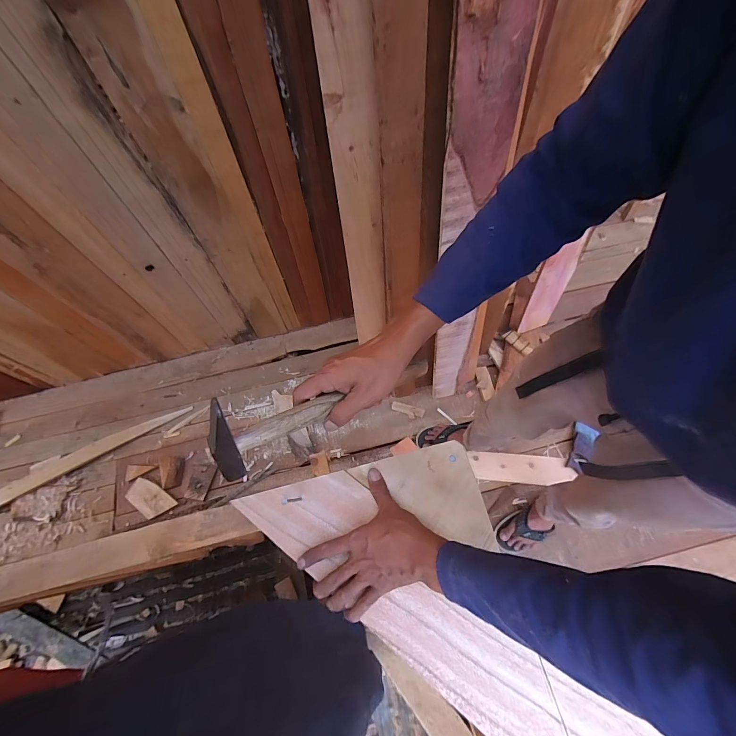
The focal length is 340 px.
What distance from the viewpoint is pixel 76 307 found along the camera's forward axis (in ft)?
3.520

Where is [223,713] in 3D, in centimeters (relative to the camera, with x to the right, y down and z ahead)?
(-16.6, 39.7, 39.4)

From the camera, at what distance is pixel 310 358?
1382 millimetres

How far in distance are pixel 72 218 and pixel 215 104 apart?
46.5 cm

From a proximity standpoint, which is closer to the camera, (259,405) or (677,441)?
(677,441)

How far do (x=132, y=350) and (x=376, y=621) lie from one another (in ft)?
4.412

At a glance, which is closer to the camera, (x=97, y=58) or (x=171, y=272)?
(x=97, y=58)

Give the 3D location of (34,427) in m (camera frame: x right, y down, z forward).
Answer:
(-1.304, 0.231, 1.337)

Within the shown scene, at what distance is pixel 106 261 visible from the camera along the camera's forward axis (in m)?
0.958

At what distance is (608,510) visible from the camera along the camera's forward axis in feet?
1.963

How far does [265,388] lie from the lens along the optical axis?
4.402 feet

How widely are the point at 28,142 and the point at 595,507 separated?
1.311 metres

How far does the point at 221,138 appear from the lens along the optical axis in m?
0.752

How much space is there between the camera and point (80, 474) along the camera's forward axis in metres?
1.242

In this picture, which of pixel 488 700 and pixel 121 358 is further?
pixel 121 358

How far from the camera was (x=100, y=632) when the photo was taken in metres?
1.463

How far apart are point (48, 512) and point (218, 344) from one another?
80.6 centimetres

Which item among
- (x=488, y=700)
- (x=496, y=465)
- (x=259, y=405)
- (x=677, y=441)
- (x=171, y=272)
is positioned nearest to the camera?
(x=677, y=441)

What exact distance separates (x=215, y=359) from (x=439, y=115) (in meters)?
1.167

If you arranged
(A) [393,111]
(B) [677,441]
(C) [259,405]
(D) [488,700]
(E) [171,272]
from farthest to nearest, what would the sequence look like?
(C) [259,405]
(E) [171,272]
(A) [393,111]
(D) [488,700]
(B) [677,441]

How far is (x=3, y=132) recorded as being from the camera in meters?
0.663

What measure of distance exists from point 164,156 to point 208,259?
0.306 meters

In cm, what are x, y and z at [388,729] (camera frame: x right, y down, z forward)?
(7.1, 122.4, 116.0)
